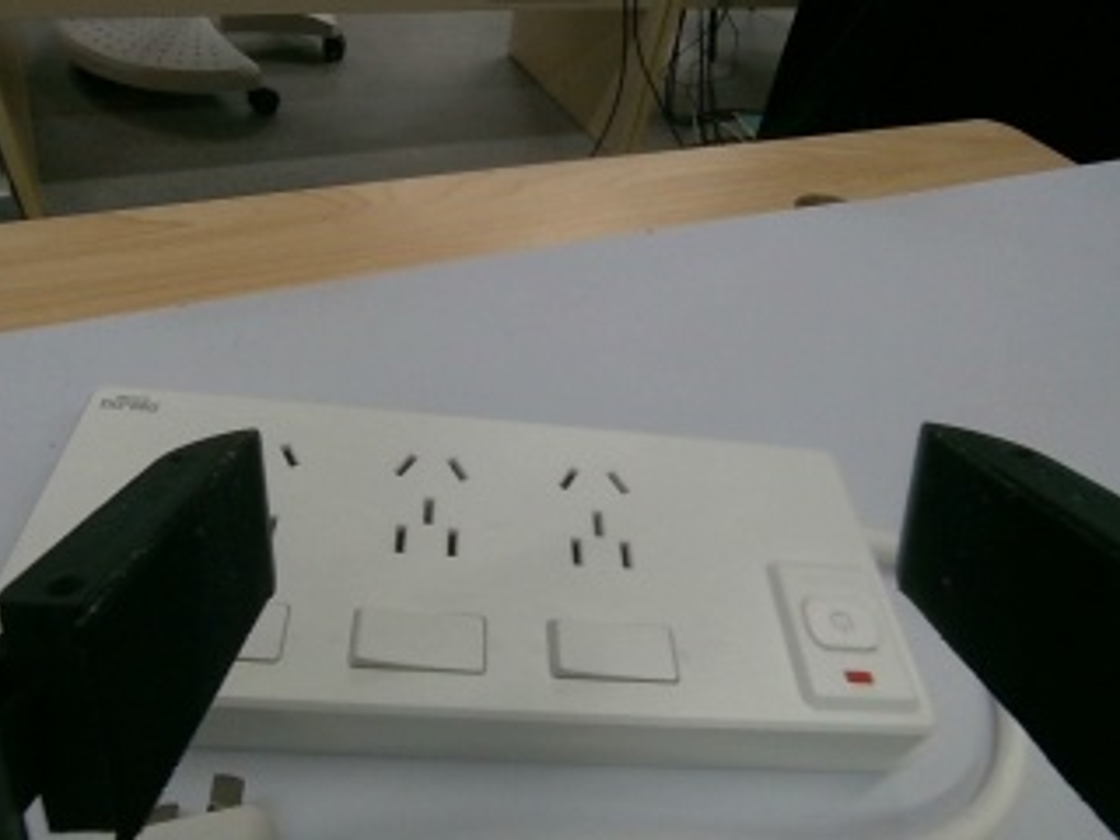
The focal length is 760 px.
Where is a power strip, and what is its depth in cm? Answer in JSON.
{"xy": [572, 593], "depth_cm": 18.2}
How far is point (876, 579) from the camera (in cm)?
19.9
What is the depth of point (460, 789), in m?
0.172
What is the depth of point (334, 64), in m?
1.886
